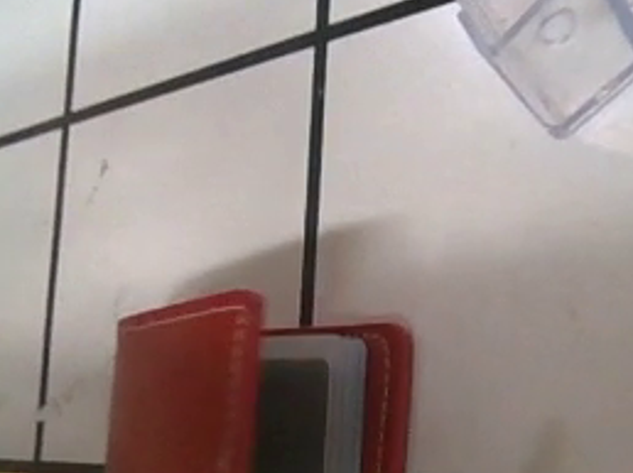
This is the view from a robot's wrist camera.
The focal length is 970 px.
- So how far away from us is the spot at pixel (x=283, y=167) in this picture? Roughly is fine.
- Approx. 9 inches
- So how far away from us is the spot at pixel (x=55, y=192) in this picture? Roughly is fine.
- Approx. 11 inches
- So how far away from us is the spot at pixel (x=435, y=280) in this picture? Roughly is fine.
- Approx. 7 inches
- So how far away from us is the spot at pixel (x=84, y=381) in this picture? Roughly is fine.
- Approx. 10 inches
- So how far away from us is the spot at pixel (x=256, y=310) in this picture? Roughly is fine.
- Approx. 7 inches
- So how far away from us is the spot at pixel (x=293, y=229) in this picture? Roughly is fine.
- Approx. 9 inches
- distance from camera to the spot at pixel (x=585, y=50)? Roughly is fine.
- Approx. 7 inches
